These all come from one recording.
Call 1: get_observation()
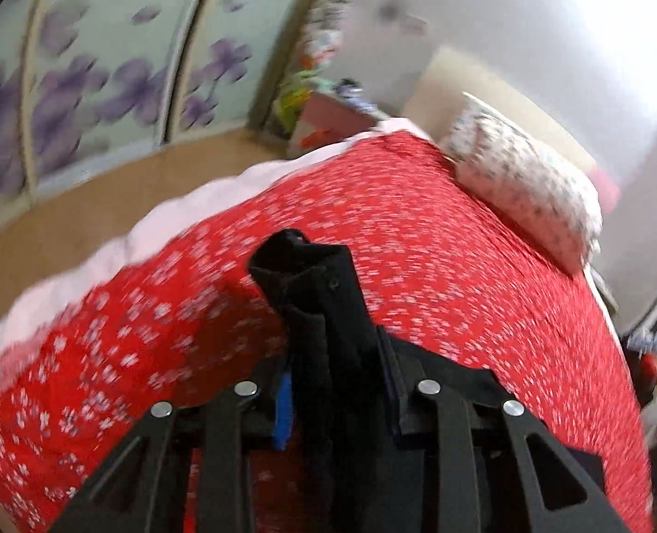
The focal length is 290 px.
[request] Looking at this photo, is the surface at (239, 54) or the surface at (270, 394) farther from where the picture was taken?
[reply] The surface at (239, 54).
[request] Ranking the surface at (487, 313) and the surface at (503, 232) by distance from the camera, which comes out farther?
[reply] The surface at (503, 232).
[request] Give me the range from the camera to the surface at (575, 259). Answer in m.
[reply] 0.822 m.
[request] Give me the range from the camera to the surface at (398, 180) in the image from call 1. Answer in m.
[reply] 0.691 m.
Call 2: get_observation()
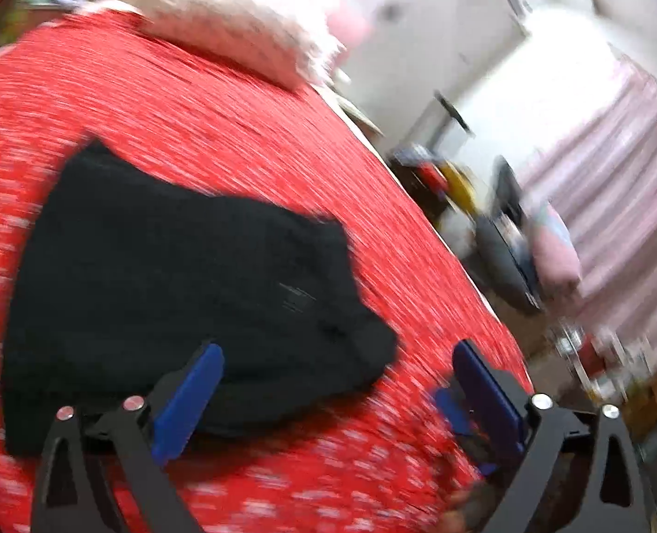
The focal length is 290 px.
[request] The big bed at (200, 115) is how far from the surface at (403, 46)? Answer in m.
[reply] 1.901 m.
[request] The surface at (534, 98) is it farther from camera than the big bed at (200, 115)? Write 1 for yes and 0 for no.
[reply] 1
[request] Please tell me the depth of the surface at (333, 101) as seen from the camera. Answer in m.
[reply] 1.343 m.
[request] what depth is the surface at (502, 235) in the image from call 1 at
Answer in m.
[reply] 0.772 m.
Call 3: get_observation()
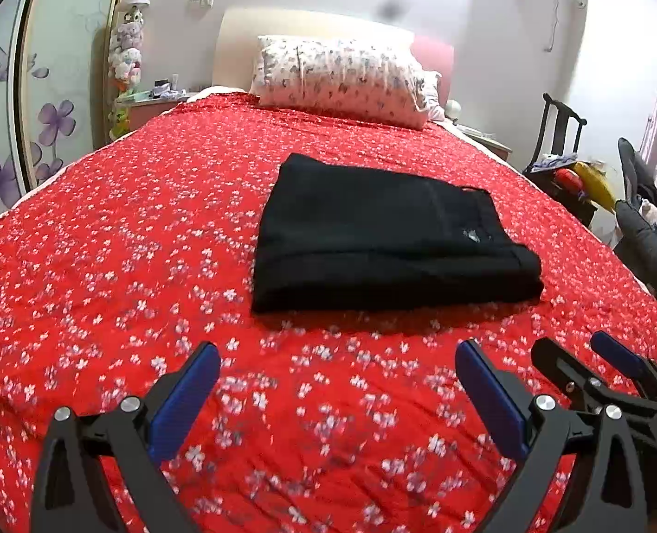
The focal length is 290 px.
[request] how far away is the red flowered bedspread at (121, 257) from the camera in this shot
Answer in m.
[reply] 0.230 m.
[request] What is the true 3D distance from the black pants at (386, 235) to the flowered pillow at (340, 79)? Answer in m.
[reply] 0.936 m.
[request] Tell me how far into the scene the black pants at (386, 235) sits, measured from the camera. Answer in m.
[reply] 0.250 m.
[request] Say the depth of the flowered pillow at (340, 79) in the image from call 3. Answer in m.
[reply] 0.901 m.
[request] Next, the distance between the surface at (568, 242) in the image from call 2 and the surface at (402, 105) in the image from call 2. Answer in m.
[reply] 1.653 m.
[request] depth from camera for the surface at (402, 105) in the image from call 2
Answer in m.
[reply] 1.986 m.
